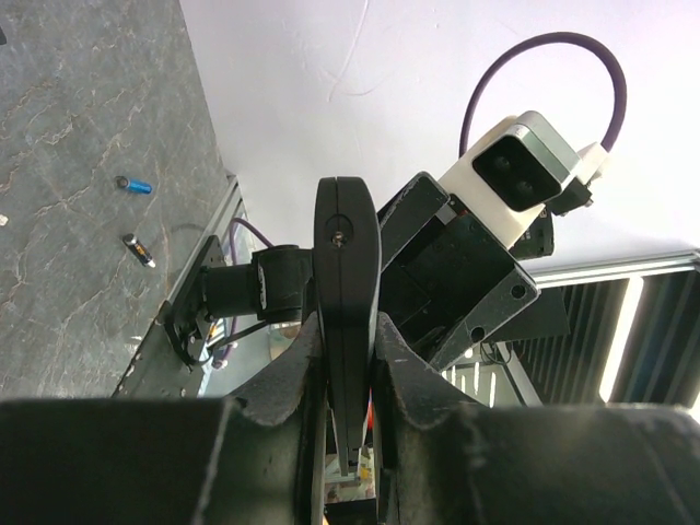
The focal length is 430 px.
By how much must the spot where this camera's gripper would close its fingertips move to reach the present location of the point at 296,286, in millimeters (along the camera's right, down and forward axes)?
(-64, 6, 329)

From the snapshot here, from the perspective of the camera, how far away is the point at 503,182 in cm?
23.7

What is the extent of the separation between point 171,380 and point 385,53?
56.0cm

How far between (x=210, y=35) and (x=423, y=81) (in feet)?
1.10

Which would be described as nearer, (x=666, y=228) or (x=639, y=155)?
(x=639, y=155)

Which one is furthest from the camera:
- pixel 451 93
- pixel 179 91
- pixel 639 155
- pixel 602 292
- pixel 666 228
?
pixel 602 292

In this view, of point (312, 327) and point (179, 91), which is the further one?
point (179, 91)

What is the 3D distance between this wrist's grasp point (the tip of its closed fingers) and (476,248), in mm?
122

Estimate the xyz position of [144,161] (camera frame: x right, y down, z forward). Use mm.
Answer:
(-211, -102, 425)

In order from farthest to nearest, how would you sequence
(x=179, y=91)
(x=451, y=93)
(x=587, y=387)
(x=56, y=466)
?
(x=587, y=387) > (x=451, y=93) > (x=179, y=91) > (x=56, y=466)

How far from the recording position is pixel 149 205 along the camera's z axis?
1.384ft

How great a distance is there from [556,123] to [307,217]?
0.48 metres

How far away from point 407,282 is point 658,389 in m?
2.94

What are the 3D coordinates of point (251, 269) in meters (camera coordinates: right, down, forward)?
(-0.124, 0.007, 0.504)

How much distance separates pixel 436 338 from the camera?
239 millimetres

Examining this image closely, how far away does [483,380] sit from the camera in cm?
425.3

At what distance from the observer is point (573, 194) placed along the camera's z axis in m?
0.23

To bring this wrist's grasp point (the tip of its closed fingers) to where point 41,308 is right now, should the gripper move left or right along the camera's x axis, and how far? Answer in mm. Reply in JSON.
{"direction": "left", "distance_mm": 193}

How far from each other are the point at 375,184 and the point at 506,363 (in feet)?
12.80

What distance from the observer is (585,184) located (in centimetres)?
23.3

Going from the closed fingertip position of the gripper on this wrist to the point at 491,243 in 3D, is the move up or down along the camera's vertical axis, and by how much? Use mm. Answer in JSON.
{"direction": "up", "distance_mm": 31}

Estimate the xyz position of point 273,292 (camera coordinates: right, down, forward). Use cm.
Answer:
(-9.2, 3.2, 47.7)

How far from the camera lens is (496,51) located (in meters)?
0.68

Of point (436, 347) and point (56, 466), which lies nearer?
point (56, 466)

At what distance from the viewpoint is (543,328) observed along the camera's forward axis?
1030 millimetres

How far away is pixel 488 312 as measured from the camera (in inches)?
9.19

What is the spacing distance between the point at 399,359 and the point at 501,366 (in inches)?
177.95
